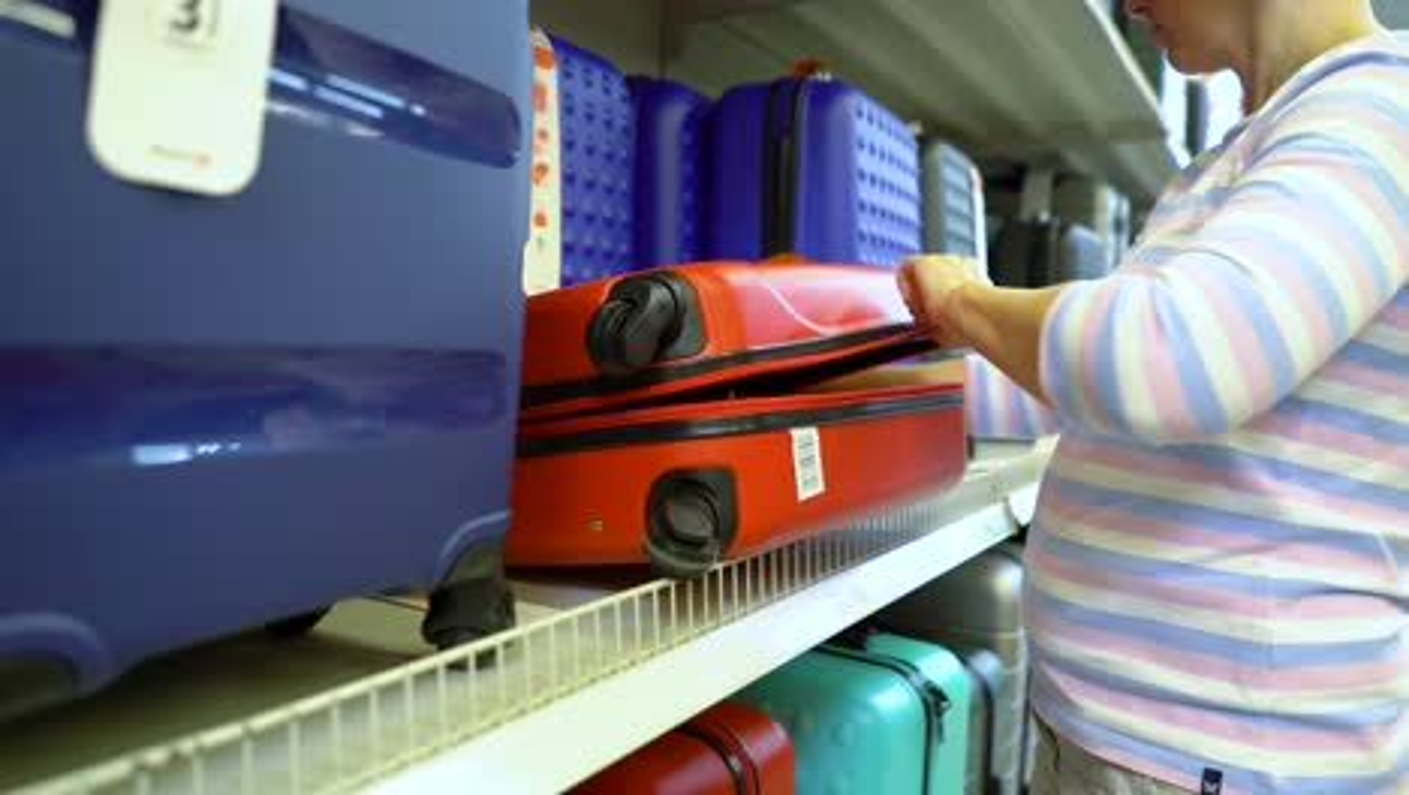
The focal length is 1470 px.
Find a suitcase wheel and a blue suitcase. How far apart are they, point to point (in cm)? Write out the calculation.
Suitcase wheel: at (645, 323), depth: about 112.9 cm
Blue suitcase: at (594, 164), depth: about 160.8 cm
Offset across the image: about 21.3 cm
Depth offset = 160.8 - 112.9 = 47.9 cm
Total distance = sqrt(offset across the image^2 + depth offset^2) = sqrt(21.3^2 + 47.9^2) = 52.4 cm
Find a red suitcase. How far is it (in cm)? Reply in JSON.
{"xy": [718, 414], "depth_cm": 114.0}
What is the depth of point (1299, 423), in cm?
119.6
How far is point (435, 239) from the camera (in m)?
0.967
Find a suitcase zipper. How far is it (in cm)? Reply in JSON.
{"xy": [730, 426], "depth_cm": 114.0}
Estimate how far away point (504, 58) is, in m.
0.994
